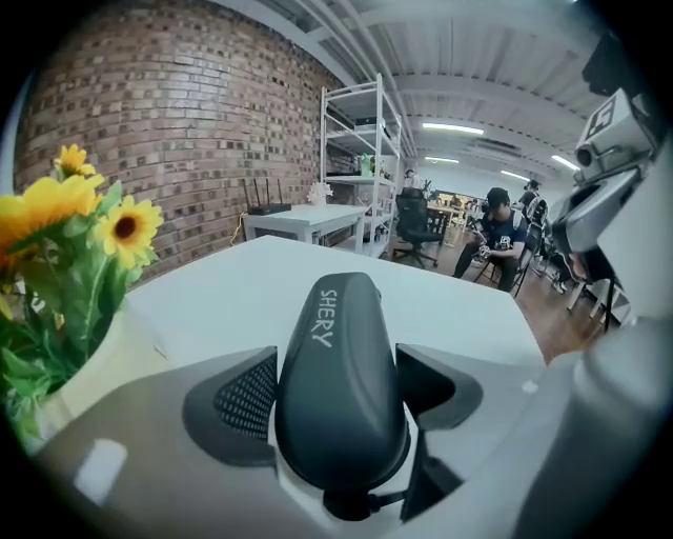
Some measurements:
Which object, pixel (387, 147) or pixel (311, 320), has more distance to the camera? pixel (387, 147)
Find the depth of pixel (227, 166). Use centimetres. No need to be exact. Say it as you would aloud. seventy-five centimetres
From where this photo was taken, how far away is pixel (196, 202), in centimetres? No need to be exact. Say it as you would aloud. sixty-seven centimetres
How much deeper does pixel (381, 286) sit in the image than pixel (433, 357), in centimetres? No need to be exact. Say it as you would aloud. fifteen centimetres
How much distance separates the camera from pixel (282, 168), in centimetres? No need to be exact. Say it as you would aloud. one hundred eleven centimetres
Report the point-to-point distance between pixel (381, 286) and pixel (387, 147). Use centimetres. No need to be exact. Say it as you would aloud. one hundred eighty-six centimetres
